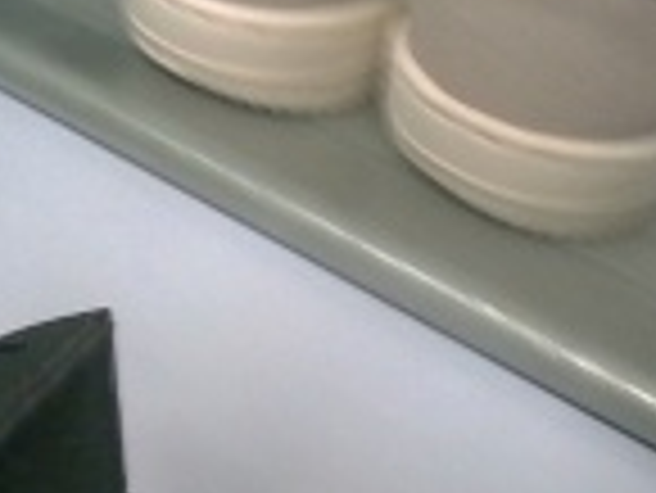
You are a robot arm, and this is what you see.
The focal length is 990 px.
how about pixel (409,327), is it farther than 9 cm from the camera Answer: yep
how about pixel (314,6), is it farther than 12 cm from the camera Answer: yep
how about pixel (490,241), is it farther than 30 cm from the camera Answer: nope
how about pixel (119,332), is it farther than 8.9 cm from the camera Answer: yep
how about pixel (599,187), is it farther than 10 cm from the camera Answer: yep
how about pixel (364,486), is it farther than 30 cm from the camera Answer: nope
